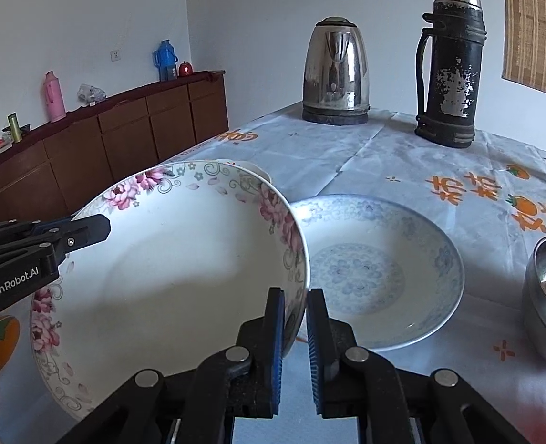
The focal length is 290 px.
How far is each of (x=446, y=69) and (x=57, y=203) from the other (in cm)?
205.2

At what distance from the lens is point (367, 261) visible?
24.8 centimetres

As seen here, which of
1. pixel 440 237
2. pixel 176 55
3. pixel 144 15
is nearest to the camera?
pixel 440 237

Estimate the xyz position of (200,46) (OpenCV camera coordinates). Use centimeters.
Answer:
(-70.0, -162.9, 232.5)

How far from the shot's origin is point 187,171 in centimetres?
19.5

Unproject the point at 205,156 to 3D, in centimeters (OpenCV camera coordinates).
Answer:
(-11.7, -11.3, 48.9)

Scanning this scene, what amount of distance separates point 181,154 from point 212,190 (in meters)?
0.352

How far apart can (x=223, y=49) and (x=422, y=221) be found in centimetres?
253.1

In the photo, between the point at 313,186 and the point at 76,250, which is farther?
the point at 313,186

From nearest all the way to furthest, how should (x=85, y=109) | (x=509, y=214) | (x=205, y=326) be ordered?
1. (x=205, y=326)
2. (x=509, y=214)
3. (x=85, y=109)

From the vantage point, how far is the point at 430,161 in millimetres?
430

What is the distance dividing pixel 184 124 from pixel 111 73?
80.5 centimetres

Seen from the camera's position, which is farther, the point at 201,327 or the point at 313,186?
the point at 313,186

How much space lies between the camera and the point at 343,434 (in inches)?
5.26

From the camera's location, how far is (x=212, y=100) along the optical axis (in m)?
2.351

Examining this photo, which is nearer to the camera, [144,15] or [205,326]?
[205,326]

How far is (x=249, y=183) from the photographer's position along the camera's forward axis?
0.178m

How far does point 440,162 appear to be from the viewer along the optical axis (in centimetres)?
43.1

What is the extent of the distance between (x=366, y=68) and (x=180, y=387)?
69.1cm

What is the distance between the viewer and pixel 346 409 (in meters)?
0.061

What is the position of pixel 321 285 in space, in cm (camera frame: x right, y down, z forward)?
(3.9, 5.1, 23.0)

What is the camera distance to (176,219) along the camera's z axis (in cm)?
19.3

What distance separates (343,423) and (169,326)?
4.51 inches
